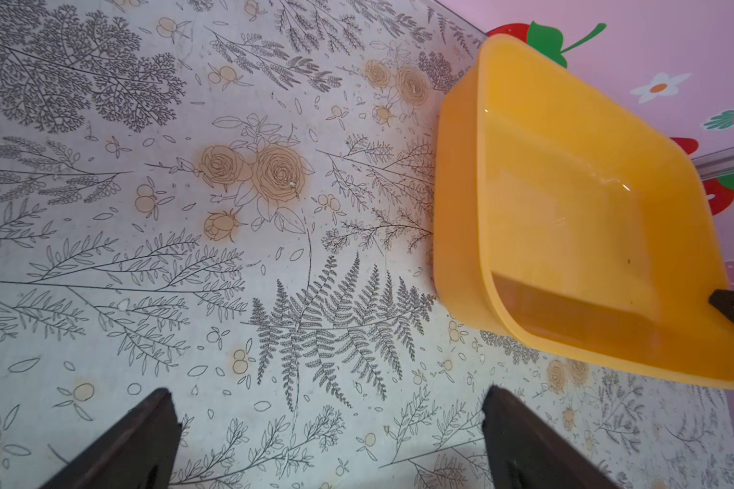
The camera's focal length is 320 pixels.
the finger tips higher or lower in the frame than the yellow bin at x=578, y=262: lower
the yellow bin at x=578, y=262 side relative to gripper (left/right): right
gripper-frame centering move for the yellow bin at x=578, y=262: 27.1 cm right, 12.0 cm down
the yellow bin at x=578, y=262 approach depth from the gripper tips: 23.5 cm
